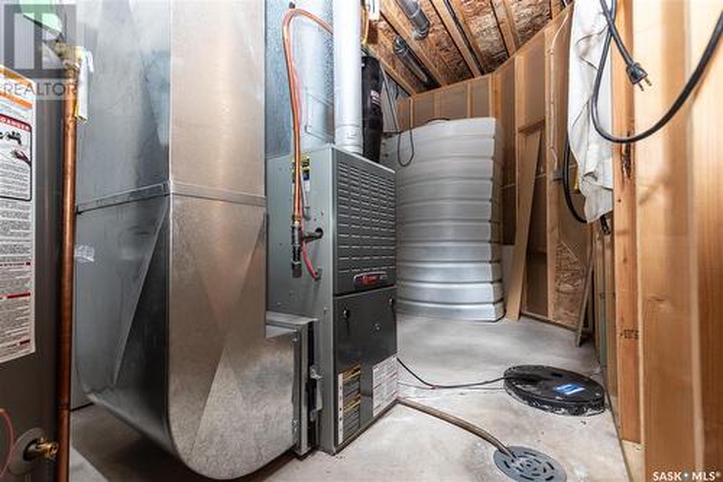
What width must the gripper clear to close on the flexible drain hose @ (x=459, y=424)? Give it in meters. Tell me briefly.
From the image, the width of the flexible drain hose @ (x=459, y=424) is estimated at 0.03 m.

